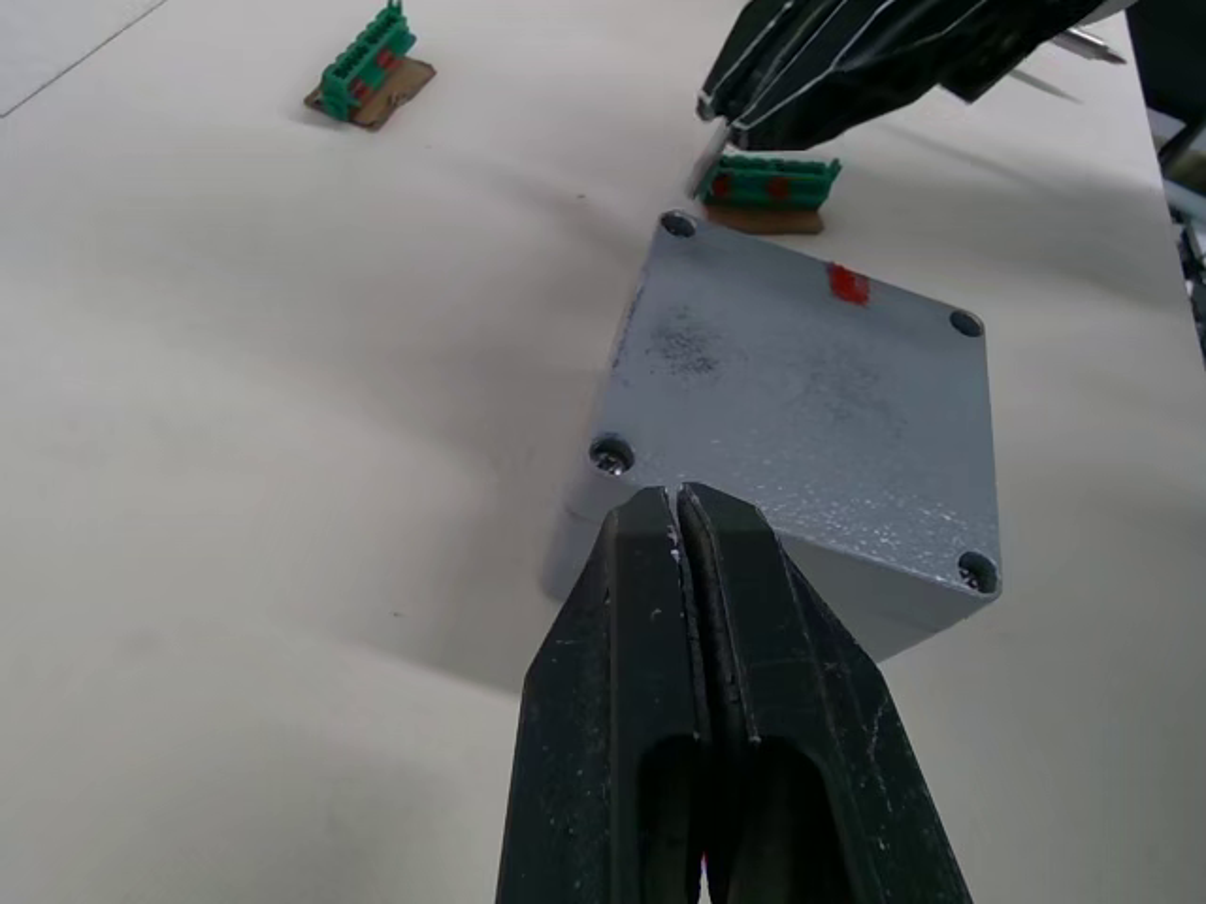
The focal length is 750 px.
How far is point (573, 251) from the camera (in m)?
0.22
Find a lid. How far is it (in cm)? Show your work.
Location: (813, 405)
Opposite edges: (620, 336), (992, 459)
Size in the image = sqrt((992 - 620)^2 + (459 - 336)^2) = 392 px
Physical size ≈ 7.5 cm
Depth = focal length * physical size / size in the image = 750 * 7.5 / 392 = 14.3 cm
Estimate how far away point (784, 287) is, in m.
0.16
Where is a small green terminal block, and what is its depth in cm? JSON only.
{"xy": [767, 183], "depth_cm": 23.9}
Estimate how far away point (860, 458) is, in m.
0.14
